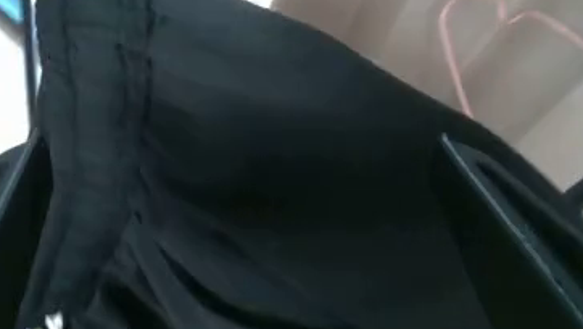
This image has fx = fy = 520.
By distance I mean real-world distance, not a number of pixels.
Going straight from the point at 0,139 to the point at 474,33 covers 125.8 centimetres.
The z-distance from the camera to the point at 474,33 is 68.9 centimetres.
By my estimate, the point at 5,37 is 160.9 centimetres from the camera.
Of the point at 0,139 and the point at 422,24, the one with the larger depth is the point at 0,139.
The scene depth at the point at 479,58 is 71.2 centimetres.
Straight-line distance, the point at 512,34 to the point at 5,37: 155.9 centimetres.
